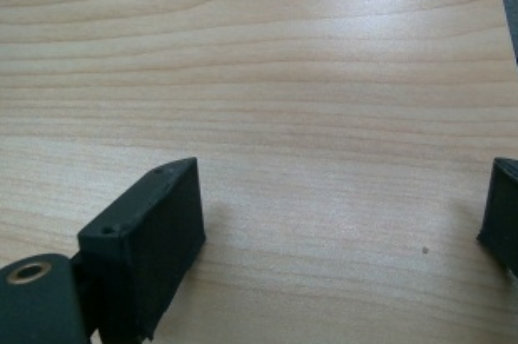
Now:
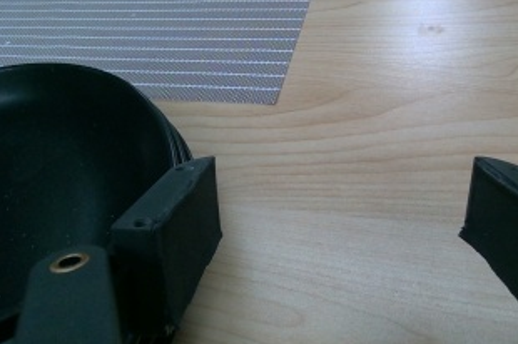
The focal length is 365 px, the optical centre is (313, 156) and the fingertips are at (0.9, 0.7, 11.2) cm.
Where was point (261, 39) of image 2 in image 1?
out of view
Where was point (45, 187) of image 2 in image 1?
out of view
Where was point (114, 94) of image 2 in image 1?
out of view
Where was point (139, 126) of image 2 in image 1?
out of view
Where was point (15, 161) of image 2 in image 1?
out of view
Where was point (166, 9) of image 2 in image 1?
out of view
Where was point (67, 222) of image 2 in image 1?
out of view
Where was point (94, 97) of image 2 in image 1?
out of view
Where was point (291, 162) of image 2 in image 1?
[43, 70]
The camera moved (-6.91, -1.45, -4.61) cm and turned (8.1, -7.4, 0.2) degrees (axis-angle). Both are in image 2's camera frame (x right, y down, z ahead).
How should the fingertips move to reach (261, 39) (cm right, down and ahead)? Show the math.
In image 1: out of view, so can't triangulate
Estimated depth ~ 26.1 cm
Right of the camera = (x - centre x) * depth / focal length = (261 - 313) * 26.1 / 365 = -3.7 cm
Down from the camera = (y - centre y) * depth / focal length = (39 - 156) * 26.1 / 365 = -8.4 cm
Offset = (right, down, depth) - fingertips = (-3.7, -8.4, 26.1) - (0.9, 0.7, 11.2) = (-4.6, -9.1, 14.9) cm
Is that point where the fingertips would close? no
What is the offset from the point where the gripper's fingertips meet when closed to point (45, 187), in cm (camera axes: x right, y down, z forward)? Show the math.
In image 1: out of view, so can't triangulate
Estimated depth ~ 18.8 cm
Right of the camera ~ -14.0 cm
Down from the camera ~ 1.6 cm
Offset = (right, down, depth) - fingertips = (-14.0, 1.6, 18.8) - (0.9, 0.7, 11.2) = (-14.9, 0.9, 7.6) cm
Is that point where the fingertips would close? no
